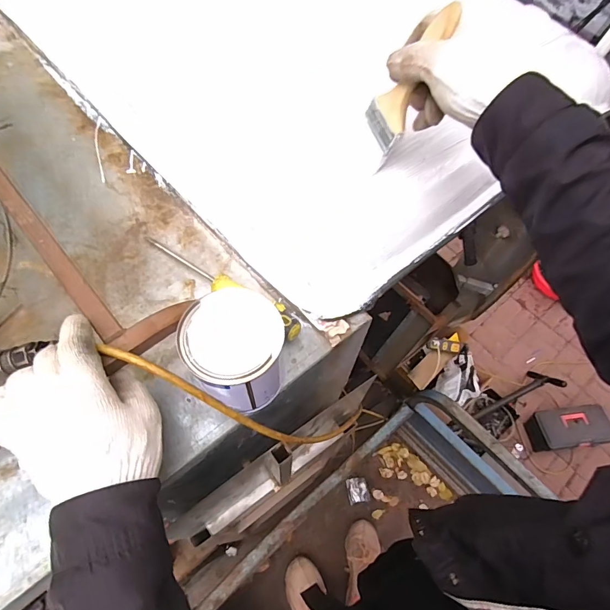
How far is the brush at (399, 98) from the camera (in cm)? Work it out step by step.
Opposite edges: (460, 2), (382, 154)
Actual size across the line of sight ≈ 16.9 cm
Apparent size = √((460 - 382)² + (154 - 2)²) = 171 px
Focal length ≈ 400 px
Depth = focal length · actual size / apparent size = 400 · 16.9 / 171 = 39.5 cm
